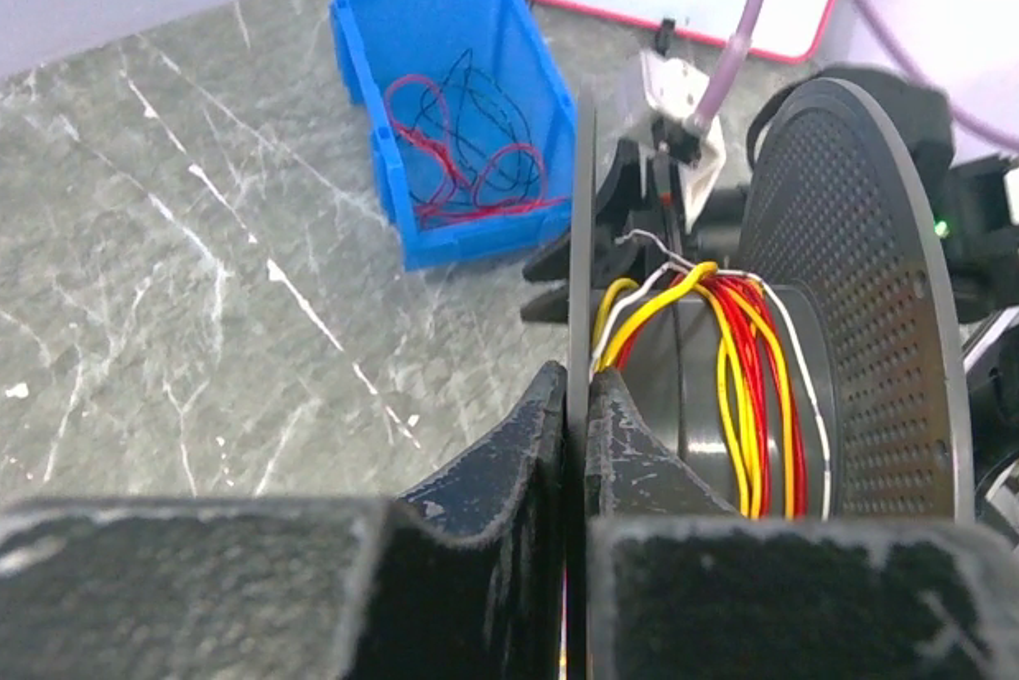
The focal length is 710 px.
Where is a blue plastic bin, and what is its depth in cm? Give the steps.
Position in the image: (415, 13)
Endpoints: (372, 129), (557, 71)
Size in the image = √((557 - 372)² + (129 - 71)²) = 194 px
Real size ≈ 15.3 cm
Distance = focal length · real size / size in the image = 710 · 15.3 / 194 = 56.0 cm
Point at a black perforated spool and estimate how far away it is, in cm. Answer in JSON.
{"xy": [837, 239], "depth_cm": 17.7}
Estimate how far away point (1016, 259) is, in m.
0.36
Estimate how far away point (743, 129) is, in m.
0.74
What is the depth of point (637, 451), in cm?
9.4
